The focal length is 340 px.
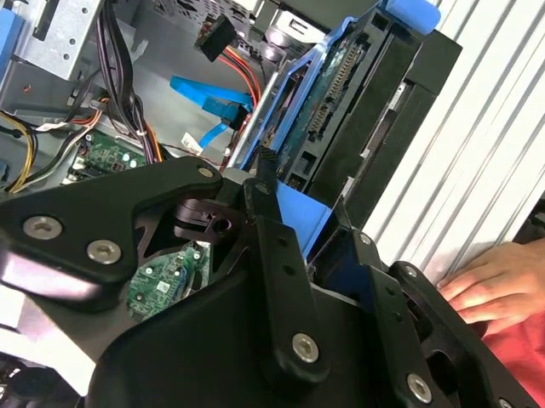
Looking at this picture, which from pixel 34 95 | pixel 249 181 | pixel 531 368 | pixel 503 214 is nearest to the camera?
pixel 249 181

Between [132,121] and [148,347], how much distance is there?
28.5 centimetres

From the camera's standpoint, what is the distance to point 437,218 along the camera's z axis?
43.8 centimetres

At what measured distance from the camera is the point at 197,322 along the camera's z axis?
68 millimetres

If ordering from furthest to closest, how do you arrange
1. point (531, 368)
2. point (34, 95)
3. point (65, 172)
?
point (531, 368) > point (65, 172) > point (34, 95)

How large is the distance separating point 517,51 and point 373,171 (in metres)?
0.328

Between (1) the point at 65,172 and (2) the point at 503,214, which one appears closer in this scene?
(1) the point at 65,172

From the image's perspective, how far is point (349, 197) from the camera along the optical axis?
23.6 centimetres

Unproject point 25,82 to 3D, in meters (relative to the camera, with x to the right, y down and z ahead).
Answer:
(-0.169, -0.082, 0.229)

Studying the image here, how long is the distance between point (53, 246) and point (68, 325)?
1.5cm

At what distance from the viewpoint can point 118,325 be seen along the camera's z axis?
0.221 ft

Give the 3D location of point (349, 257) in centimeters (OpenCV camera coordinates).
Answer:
(2.8, 2.0, 11.9)

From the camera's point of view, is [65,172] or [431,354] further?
[65,172]

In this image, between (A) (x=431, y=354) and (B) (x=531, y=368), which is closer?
(A) (x=431, y=354)

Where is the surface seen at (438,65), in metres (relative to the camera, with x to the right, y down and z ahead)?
(0.112, -0.091, 0.223)

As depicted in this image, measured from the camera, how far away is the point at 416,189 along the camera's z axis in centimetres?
42.7

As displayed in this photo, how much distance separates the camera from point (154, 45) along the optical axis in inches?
14.25

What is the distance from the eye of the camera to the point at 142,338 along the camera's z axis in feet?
0.197

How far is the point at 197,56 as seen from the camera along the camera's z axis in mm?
369

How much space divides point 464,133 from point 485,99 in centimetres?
4.7

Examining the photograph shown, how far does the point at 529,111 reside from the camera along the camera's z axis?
0.420 meters

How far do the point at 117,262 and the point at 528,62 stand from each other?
518 millimetres
